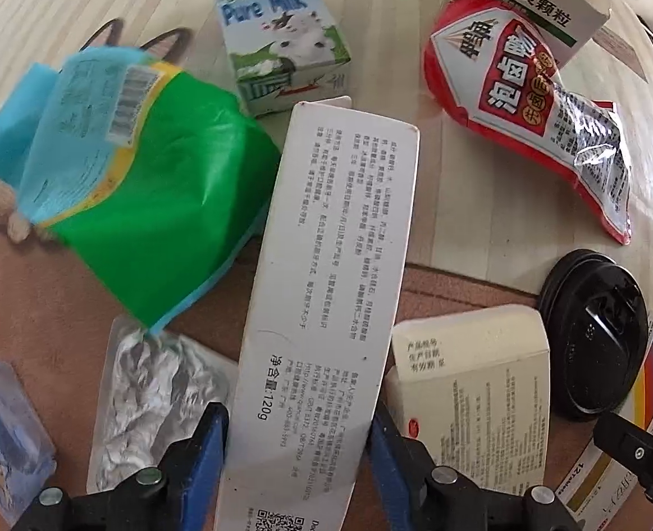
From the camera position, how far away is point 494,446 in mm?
130

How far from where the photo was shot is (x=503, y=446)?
0.130 meters

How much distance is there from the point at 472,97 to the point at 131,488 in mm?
186

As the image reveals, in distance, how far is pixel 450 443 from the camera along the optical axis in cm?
13.1

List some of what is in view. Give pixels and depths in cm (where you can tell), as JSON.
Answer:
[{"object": "milk carton", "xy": [287, 40], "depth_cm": 13.2}, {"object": "brown table mat", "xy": [28, 298], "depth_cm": 14.9}, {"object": "green bag", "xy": [146, 175], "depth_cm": 11.7}, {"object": "cream box", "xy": [472, 388], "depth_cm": 13.5}, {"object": "red snack packet", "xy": [517, 107]}, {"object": "blue packet", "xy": [0, 433]}]

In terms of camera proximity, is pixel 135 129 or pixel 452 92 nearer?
pixel 135 129

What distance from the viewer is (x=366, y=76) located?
0.545 ft

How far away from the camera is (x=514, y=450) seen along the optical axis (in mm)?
130

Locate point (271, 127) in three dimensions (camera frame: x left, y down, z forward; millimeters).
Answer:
(25, -68, 159)

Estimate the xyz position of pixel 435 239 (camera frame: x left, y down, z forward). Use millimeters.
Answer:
(-51, -13, 156)

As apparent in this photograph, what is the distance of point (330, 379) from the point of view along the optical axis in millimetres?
95

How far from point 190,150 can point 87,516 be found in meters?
0.118

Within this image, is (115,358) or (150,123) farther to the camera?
(115,358)

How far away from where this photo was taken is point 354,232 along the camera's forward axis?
0.327 ft

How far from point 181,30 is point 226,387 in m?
0.216

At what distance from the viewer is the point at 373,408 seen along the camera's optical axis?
9.4 centimetres

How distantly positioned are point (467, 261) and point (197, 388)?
0.139 meters

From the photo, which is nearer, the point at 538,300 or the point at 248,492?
the point at 248,492
